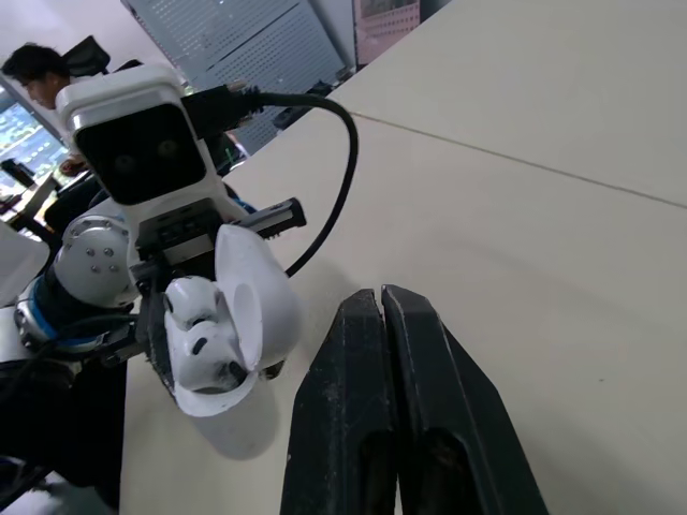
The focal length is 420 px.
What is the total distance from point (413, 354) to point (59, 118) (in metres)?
0.156

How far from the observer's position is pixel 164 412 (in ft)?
1.161

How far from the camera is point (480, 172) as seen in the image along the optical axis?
0.364 meters

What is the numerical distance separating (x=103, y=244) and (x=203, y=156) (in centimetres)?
13.4

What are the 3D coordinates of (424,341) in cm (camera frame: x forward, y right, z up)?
(7.1, 1.4, -1.4)

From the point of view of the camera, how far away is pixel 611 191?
27.1cm

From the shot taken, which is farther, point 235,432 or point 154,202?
point 154,202

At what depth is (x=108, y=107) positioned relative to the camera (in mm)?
150

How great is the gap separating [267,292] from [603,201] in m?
0.262

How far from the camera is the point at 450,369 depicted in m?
0.066

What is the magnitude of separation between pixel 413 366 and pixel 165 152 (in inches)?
5.68

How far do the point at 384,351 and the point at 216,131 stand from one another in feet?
0.454

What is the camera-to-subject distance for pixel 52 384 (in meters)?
0.334

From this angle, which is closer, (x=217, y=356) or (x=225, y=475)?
(x=217, y=356)

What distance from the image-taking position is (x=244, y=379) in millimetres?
100

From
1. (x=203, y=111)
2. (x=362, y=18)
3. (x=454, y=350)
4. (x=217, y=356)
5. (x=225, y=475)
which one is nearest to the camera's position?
(x=454, y=350)

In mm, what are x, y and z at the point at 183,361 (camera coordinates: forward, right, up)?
(99, -38, -24)

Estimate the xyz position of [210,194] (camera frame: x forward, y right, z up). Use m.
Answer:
(0.196, -0.062, 0.031)

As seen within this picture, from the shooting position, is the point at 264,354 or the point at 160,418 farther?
the point at 160,418

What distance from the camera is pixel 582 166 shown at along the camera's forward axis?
303mm

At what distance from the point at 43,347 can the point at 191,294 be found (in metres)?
0.256

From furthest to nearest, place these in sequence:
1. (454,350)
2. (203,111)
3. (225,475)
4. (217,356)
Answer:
1. (225,475)
2. (203,111)
3. (217,356)
4. (454,350)

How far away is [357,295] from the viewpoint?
0.094 metres
